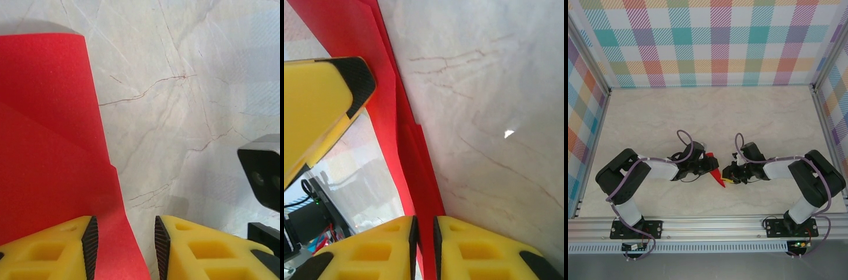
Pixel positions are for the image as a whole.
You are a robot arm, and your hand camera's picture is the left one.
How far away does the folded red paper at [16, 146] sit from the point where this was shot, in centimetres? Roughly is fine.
About 7 cm.
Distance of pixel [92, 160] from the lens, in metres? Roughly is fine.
About 0.09 m.
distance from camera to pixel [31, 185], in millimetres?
73 mm or so.
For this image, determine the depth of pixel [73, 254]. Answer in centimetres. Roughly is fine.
The camera is 6 cm from pixel [73, 254].
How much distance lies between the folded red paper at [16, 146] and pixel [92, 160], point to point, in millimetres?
Approximately 30 mm.
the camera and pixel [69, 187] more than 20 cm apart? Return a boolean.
false
